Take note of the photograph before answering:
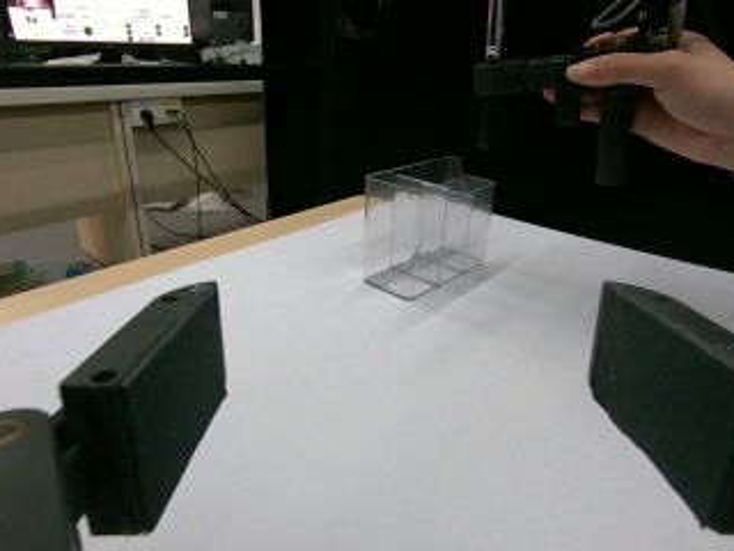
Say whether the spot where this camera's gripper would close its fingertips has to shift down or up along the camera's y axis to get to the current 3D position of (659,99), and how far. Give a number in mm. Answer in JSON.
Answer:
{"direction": "up", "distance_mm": 133}

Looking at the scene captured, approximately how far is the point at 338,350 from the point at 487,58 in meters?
0.266

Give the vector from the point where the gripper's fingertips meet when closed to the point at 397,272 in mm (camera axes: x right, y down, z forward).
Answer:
(17, -11, 330)

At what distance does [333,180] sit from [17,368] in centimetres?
129.3

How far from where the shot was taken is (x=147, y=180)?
5.387 ft

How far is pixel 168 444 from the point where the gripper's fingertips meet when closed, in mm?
59

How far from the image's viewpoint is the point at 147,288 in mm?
447

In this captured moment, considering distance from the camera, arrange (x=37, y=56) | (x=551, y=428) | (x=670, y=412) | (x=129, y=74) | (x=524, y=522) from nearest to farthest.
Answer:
(x=670, y=412) < (x=524, y=522) < (x=551, y=428) < (x=129, y=74) < (x=37, y=56)

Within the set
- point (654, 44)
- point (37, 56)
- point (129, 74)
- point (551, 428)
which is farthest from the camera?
point (37, 56)

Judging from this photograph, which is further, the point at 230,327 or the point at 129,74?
the point at 129,74

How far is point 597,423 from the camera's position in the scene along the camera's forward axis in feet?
1.006

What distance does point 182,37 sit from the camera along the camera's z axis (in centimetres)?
183.7

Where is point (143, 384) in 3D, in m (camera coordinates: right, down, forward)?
(-0.030, 0.015, 0.067)

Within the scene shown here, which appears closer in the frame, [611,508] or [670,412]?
[670,412]

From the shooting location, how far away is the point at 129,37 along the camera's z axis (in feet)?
5.737

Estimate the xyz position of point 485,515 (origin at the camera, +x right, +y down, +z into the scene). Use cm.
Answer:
(5.9, 11.9, 24.5)

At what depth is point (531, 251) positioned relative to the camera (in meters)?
0.558

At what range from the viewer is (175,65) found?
115.5cm

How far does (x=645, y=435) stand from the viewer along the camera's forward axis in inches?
3.51

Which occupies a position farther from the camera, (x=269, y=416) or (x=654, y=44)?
(x=654, y=44)

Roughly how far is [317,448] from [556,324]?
0.234 m

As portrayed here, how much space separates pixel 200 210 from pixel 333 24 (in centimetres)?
99.9

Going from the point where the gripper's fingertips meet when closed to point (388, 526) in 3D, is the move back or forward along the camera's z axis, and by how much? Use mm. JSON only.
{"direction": "forward", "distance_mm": 124}

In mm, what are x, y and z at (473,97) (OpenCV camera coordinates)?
(260, -433, 1209)

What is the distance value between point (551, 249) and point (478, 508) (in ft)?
1.247

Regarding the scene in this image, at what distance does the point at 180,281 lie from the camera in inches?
18.24

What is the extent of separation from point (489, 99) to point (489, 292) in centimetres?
17.0
